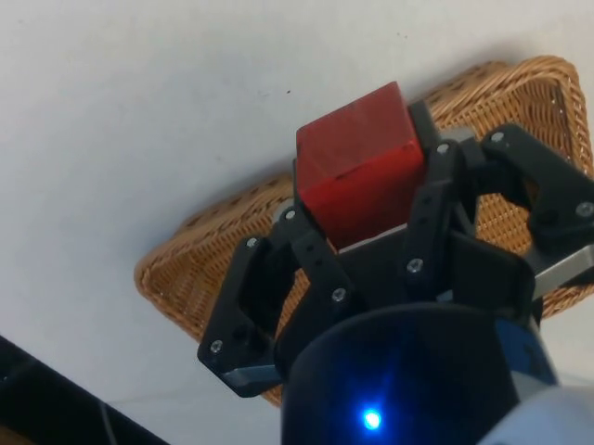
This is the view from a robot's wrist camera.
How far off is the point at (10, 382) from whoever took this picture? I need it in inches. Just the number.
59.8
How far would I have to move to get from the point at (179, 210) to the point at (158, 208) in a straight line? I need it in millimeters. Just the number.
19
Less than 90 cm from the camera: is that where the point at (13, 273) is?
yes
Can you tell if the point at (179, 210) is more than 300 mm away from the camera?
yes
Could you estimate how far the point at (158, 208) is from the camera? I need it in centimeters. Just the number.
51.8
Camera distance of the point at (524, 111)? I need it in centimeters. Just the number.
47.0
